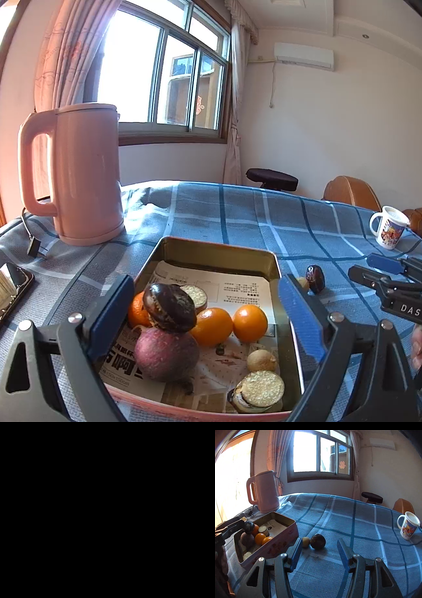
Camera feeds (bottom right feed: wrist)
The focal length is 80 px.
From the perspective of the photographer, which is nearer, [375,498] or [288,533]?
[288,533]

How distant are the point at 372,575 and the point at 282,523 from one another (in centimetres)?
30.9

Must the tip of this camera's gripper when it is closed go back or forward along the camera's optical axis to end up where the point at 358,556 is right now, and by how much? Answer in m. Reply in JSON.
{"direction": "back", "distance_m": 0.058}

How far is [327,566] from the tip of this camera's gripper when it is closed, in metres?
0.073

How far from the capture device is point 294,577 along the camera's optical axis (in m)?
0.125

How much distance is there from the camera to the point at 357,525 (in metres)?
0.278

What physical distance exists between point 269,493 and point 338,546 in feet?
1.381

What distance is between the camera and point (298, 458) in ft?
3.288

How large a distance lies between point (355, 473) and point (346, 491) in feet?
2.255

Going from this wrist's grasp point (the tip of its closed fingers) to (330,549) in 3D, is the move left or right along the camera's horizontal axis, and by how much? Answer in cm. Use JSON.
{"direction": "right", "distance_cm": 2.7}

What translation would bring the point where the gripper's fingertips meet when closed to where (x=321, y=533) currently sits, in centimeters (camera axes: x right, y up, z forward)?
(0.5, -0.8, 11.9)

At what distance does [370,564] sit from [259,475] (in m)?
0.498

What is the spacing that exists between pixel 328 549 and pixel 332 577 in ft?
0.255

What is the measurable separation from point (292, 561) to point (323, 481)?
154.1 centimetres

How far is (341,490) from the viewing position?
6.012 ft

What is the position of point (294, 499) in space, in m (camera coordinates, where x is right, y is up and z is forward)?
(-0.143, 0.110, 0.434)

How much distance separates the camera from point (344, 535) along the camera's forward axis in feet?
0.781

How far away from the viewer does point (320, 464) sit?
125.0cm

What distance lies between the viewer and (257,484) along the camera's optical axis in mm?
299

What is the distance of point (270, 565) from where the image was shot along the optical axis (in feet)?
0.199

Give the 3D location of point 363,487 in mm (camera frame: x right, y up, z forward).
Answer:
(1374, 972, 2075)

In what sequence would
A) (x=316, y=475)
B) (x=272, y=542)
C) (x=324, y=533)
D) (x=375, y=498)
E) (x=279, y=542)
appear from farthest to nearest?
(x=375, y=498)
(x=316, y=475)
(x=324, y=533)
(x=279, y=542)
(x=272, y=542)

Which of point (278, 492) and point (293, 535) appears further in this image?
point (278, 492)

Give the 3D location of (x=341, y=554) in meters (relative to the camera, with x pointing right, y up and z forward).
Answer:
(0.028, -0.045, 0.090)

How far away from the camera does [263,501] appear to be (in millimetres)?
348

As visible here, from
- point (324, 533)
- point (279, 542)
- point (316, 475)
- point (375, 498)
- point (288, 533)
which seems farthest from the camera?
point (375, 498)
